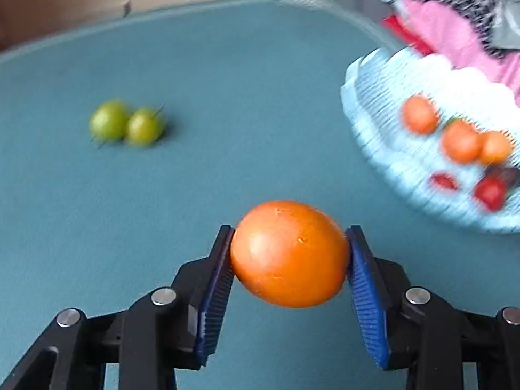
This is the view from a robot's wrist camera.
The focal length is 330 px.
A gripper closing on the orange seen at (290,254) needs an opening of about 3.8 cm.
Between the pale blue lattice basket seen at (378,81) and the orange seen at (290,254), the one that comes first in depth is the orange.
